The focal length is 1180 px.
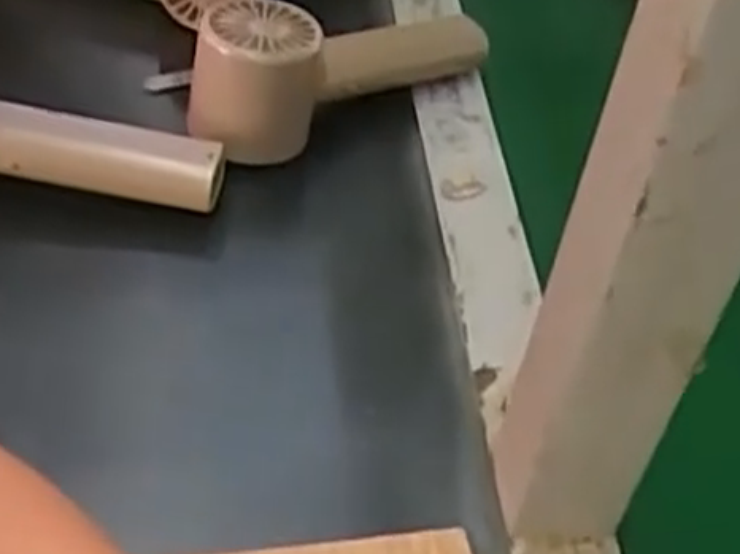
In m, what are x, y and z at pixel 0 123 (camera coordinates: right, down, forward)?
(-0.159, -0.066, 0.504)

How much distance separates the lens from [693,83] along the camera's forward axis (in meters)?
0.271

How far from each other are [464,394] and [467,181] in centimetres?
12.7

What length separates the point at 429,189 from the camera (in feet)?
1.773

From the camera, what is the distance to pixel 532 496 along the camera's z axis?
405 mm

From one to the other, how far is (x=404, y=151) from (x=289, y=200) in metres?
0.061

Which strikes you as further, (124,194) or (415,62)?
(415,62)

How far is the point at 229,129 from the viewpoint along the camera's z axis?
54.1cm

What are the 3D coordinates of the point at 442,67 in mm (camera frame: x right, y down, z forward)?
(37, -106, 596)

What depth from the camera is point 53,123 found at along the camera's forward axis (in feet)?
1.673

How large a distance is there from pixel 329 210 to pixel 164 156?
0.252 ft

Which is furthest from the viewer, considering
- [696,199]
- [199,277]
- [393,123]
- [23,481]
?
[393,123]

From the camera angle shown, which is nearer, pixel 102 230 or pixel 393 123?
pixel 102 230

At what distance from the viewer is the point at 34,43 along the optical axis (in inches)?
26.37

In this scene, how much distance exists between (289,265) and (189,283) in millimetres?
43

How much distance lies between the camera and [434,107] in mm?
592

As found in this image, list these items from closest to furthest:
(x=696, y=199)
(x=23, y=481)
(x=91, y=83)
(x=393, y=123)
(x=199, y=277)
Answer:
(x=696, y=199), (x=23, y=481), (x=199, y=277), (x=393, y=123), (x=91, y=83)

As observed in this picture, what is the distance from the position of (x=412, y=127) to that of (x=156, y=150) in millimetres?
128

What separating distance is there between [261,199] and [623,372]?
0.766 feet

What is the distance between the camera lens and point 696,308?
321 mm

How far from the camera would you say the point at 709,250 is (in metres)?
0.306

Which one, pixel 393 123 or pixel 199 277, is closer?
pixel 199 277

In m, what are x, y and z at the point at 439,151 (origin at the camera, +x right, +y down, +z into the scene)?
(0.033, -0.060, 0.566)
